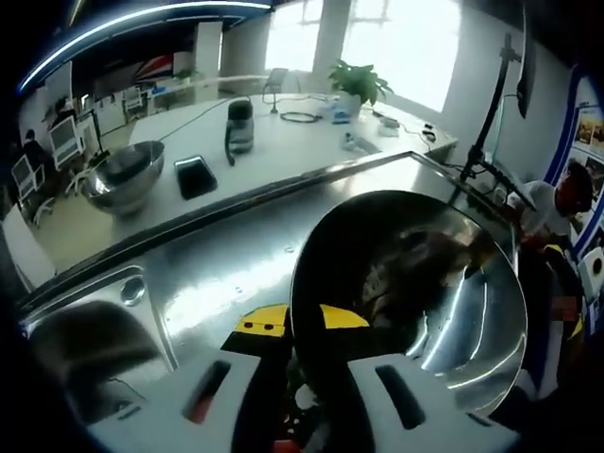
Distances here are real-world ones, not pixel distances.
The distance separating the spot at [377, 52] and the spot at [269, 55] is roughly 268.1 centimeters.
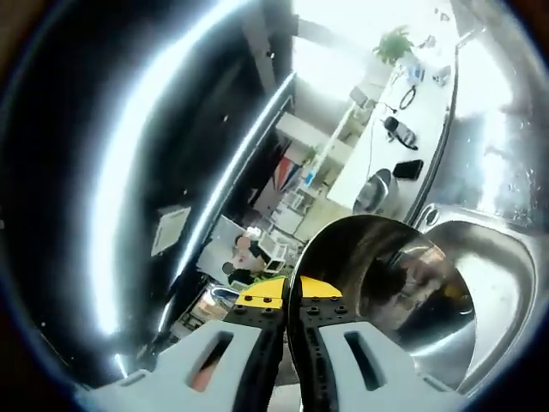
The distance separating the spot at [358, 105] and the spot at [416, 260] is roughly 402.0 centimeters.
